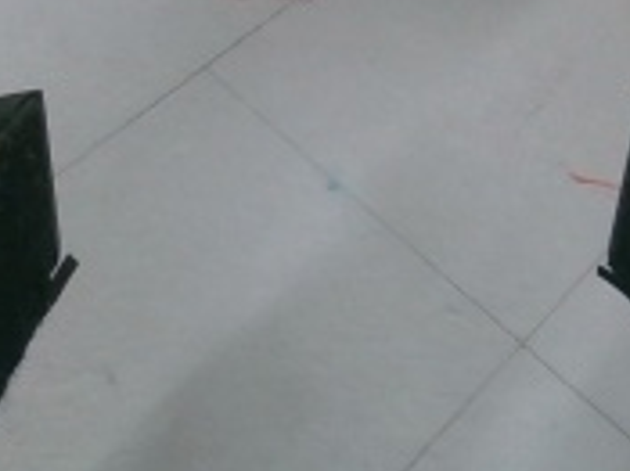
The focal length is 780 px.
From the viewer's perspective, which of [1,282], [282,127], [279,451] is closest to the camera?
[1,282]

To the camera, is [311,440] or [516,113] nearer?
[311,440]

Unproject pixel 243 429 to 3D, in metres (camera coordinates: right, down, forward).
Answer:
(-0.013, 0.035, 0.142)

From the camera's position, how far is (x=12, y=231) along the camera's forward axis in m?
0.09

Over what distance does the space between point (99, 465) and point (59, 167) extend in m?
0.06

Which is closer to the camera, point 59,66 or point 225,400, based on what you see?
point 225,400

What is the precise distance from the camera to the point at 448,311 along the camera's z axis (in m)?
0.15

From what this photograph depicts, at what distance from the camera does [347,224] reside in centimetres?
16.3

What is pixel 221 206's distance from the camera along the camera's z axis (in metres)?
0.16

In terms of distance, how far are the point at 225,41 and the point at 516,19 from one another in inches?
2.79

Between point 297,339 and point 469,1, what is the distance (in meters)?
0.10

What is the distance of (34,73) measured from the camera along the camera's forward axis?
17.6 cm

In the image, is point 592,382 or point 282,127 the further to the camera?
point 282,127

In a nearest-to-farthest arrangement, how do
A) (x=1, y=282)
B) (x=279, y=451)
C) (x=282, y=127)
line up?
(x=1, y=282) < (x=279, y=451) < (x=282, y=127)

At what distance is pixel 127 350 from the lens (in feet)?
0.49

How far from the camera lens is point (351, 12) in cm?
18.9

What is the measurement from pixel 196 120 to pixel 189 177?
0.01 metres

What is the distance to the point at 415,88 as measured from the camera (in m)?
0.18

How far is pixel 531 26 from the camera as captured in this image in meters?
0.19

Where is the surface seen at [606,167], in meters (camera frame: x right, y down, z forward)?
(0.063, -0.015, 0.172)

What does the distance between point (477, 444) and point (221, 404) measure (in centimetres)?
4.7

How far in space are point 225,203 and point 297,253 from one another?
0.02 m

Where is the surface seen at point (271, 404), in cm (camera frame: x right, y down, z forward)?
(-0.8, 3.1, 14.5)
